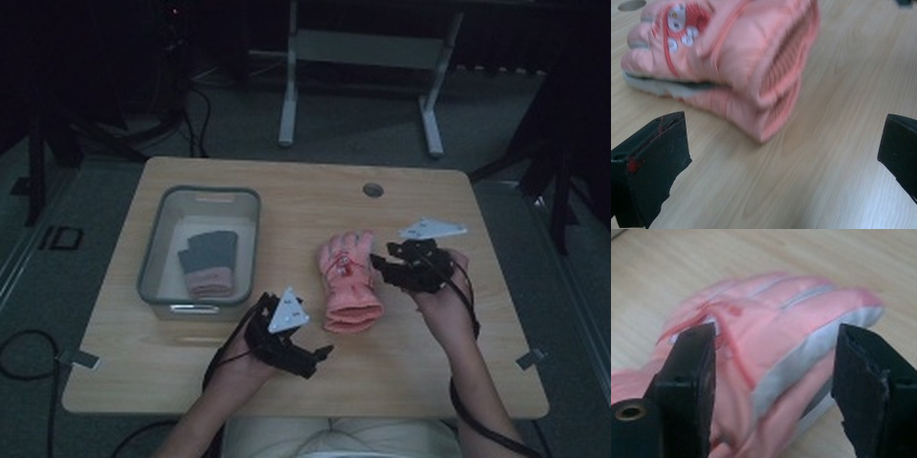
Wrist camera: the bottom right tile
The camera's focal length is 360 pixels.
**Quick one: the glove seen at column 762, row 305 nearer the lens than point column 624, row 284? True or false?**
True

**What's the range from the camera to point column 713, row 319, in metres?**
I'd estimate 0.18 m.

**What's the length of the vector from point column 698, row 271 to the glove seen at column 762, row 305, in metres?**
It comes to 0.14 m.

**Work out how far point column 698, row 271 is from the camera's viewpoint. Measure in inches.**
Point column 698, row 271 sits about 12 in away.

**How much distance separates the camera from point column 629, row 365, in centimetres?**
It's about 26 cm away.

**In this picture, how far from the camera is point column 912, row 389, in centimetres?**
It's about 7 cm away.

